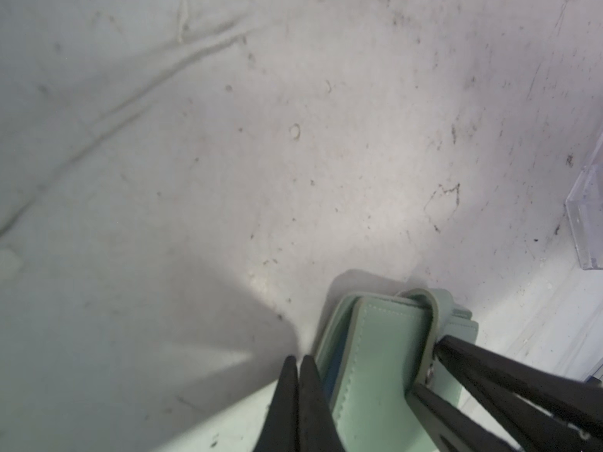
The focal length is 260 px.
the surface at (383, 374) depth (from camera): 4 inches
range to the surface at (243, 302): 3 inches
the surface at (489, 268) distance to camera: 6 inches
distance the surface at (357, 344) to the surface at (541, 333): 8 inches
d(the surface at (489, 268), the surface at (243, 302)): 6 inches
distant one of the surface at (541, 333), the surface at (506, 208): the surface at (541, 333)
